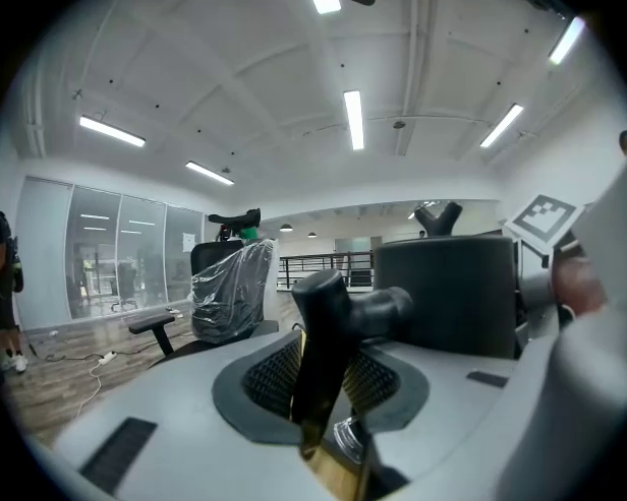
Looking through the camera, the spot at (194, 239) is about 366.8 cm away.
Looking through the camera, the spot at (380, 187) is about 333.1 cm away.
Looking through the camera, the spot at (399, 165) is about 314.9 cm away.
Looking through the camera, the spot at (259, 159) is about 374.3 cm away.
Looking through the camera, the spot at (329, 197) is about 375.0 cm away.
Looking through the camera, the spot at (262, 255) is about 77.8 cm away.
